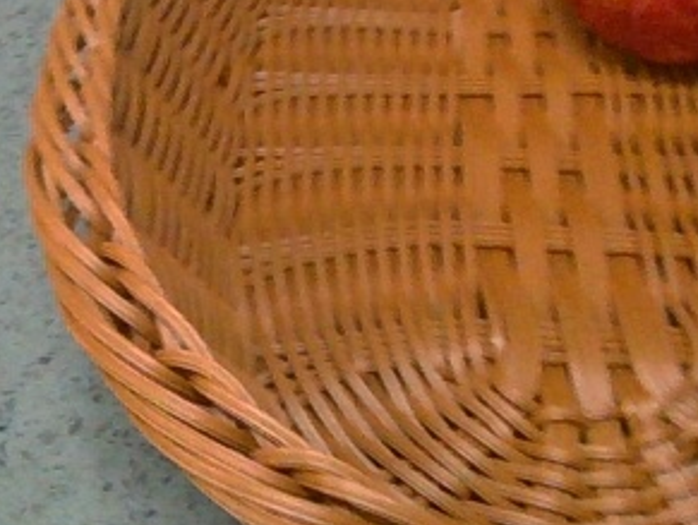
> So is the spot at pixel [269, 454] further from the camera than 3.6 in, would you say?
yes
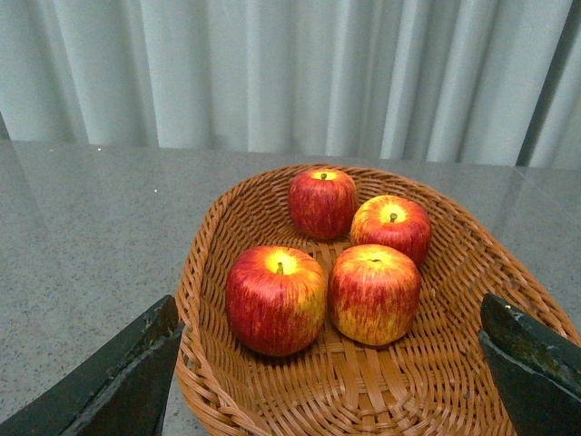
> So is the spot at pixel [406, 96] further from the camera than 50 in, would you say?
no
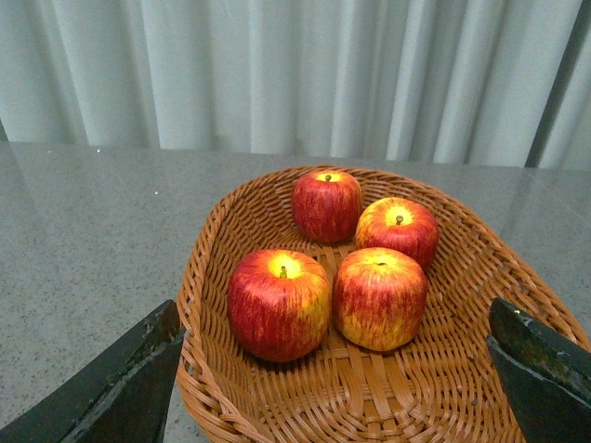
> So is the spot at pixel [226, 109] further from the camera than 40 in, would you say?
no
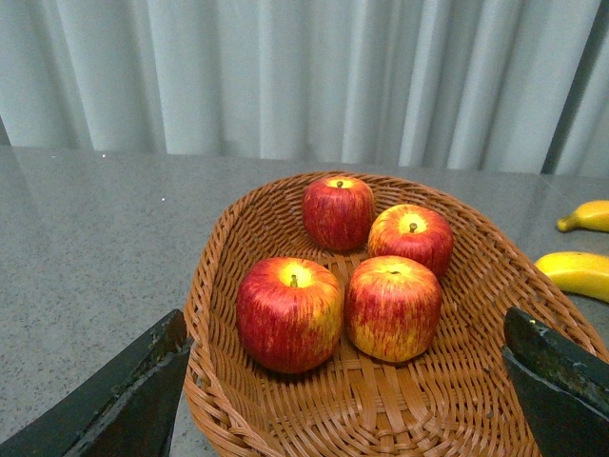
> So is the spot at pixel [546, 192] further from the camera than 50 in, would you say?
no
